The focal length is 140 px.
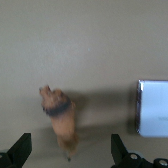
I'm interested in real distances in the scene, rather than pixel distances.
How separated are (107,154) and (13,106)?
6.78 inches

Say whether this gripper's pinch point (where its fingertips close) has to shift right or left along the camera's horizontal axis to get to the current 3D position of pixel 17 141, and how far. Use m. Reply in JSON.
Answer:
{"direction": "left", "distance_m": 0.049}

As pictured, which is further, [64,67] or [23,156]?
[64,67]

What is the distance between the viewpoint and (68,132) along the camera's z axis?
176 mm

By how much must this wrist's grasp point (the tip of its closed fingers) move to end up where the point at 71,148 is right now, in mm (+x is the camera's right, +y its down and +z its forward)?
(-1, 24, 19)

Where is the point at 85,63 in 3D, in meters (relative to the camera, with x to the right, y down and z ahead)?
(0.003, -0.032, 0.212)

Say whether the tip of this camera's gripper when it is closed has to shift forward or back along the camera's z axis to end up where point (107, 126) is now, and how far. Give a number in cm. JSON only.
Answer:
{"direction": "forward", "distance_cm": 5.5}

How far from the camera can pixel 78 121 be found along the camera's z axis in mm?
217

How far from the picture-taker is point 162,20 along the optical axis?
210mm

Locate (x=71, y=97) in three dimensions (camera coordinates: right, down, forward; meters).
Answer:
(-0.020, 0.022, 0.215)

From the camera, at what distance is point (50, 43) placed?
0.209 m

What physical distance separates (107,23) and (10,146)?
0.252 meters

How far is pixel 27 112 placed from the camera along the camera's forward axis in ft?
0.705

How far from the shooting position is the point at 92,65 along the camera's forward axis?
0.695 ft

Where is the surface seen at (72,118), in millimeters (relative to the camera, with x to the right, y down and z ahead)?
(-15, 44, 175)

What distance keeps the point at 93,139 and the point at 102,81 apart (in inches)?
3.75

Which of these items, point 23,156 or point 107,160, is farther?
point 107,160

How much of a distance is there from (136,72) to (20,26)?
194mm

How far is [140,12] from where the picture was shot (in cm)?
20.8

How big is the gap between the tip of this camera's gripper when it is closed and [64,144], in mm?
24

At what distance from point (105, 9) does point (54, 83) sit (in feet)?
0.451

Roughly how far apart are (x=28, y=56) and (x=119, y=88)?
5.94 inches

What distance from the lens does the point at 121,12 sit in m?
0.208

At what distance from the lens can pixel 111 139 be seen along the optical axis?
141mm
